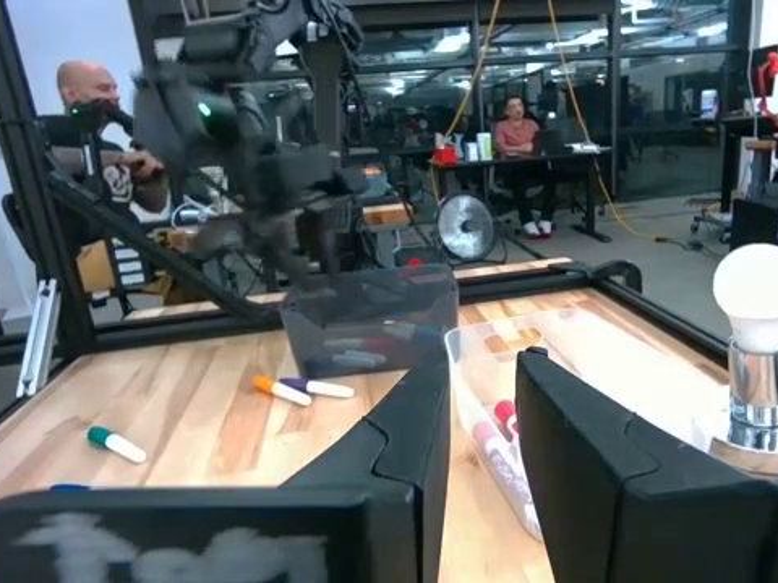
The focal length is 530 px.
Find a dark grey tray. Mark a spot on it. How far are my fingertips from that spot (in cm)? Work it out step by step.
Where the fingertips would meet: pixel (493, 377), depth ≈ 10.9 cm
Dark grey tray: pixel (363, 321), depth ≈ 55.3 cm
Ahead = object depth − fingertip depth = 55.3 − 10.9 = 44.4 cm
Right of the fingertips ≈ -9.2 cm
Down from the fingertips ≈ 1.7 cm
Straight-line distance = √(ahead² + right² + down²) = √(44.4² + (-9.2)² + 1.7²) = 45.4 cm
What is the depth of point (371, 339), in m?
0.560
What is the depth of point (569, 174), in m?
4.090
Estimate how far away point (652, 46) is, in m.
4.161
